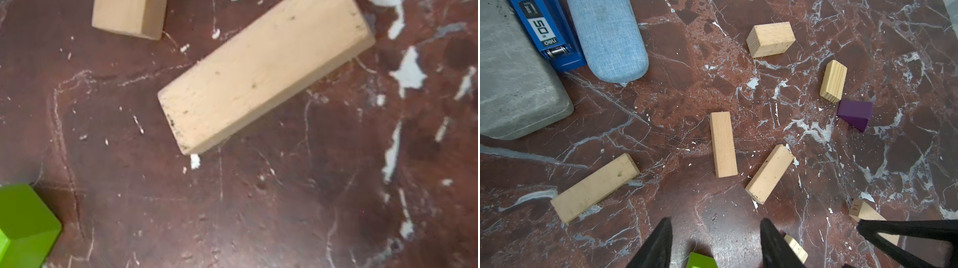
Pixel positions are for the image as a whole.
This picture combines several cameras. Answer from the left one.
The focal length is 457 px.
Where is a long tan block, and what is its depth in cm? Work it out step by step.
Pixel: (266, 61)
Edge pixels: (171, 127), (356, 2)
Size in the image = √((356 - 171)² + (127 - 2)²) = 223 px
True size ≈ 7.5 cm
Distance from the camera = focal length · true size / size in the image = 457 · 7.5 / 223 = 15.4 cm
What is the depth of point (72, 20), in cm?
20.5
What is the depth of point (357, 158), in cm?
15.4
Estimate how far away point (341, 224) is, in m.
0.157
